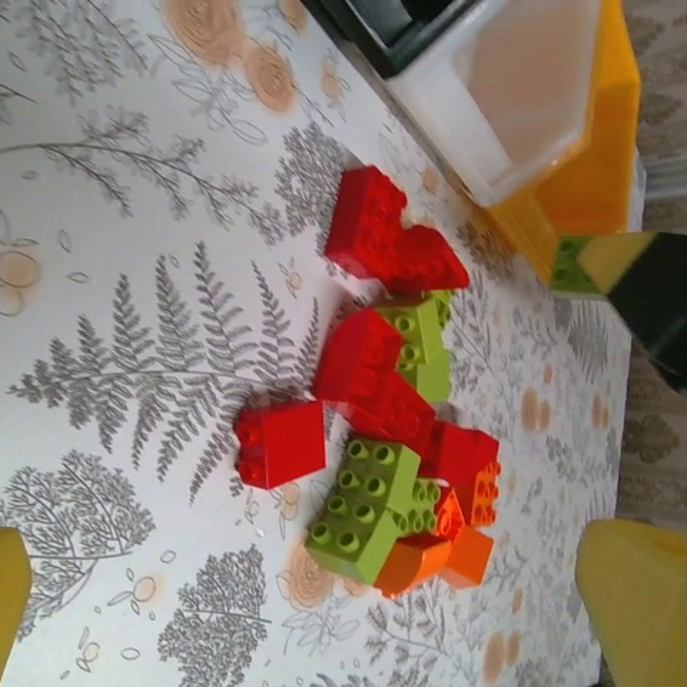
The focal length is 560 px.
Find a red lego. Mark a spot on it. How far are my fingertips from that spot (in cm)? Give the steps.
Where the fingertips would meet: at (303, 548), depth ≈ 9.4 cm
Red lego: at (282, 437), depth ≈ 23.5 cm
Ahead = object depth - fingertip depth = 23.5 - 9.4 = 14.1 cm
Right of the fingertips ≈ -0.6 cm
Down from the fingertips ≈ 0.5 cm
Straight-line distance = sqrt(ahead^2 + right^2 + down^2) = sqrt(14.1^2 + (-0.6)^2 + 0.5^2) = 14.1 cm
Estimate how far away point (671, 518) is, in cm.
72.0
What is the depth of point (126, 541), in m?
0.198
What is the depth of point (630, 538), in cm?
8.1
